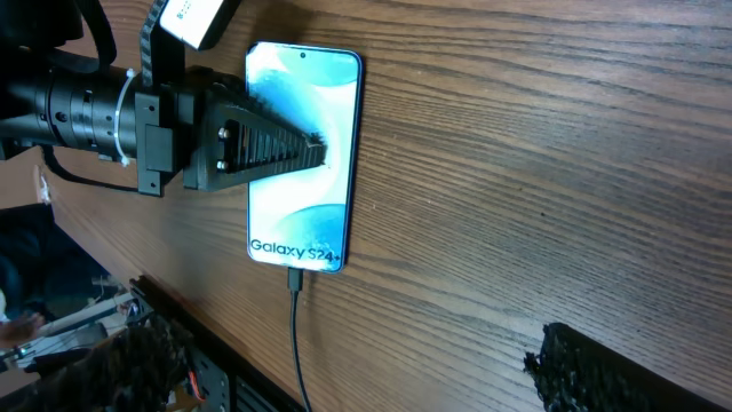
What depth does the camera see the spot at (103, 46) at?
(1) 33.3 centimetres
(2) 21.2 centimetres

(2)

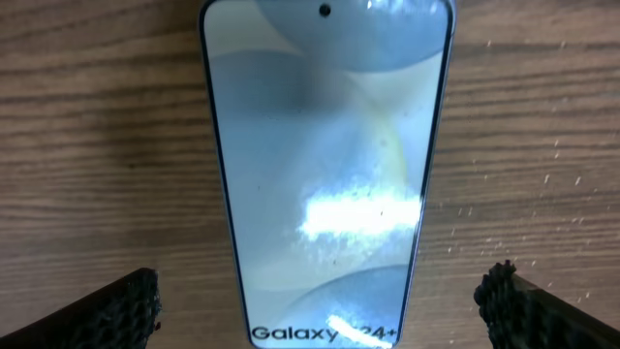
What depth does the camera see the spot at (262, 225) at?
(1) 45.5 centimetres
(2) 12.1 centimetres
(3) 6.2 centimetres
(4) 23.5 centimetres

(2)

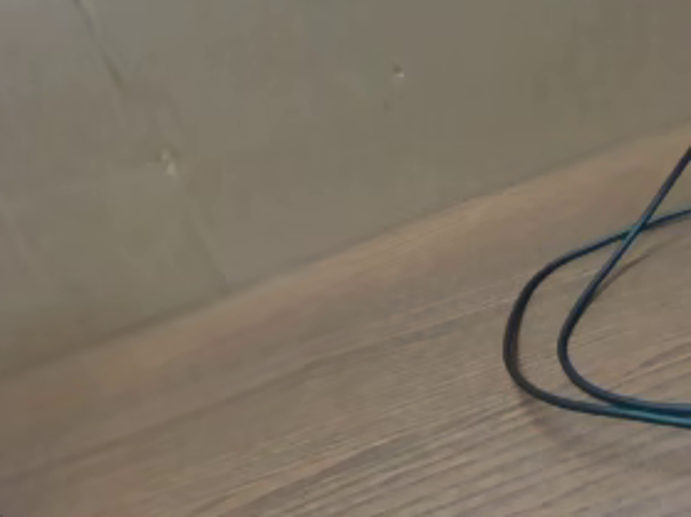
What depth does the camera see the spot at (605, 275) at?
(1) 46.2 centimetres
(2) 94.1 centimetres

(1)

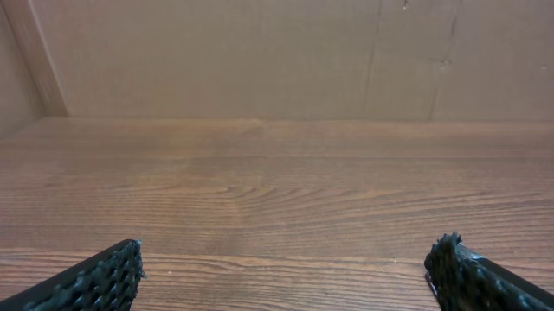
What depth does the camera see the spot at (177, 155) at?
(1) 87.6 centimetres
(2) 48.6 centimetres

(2)

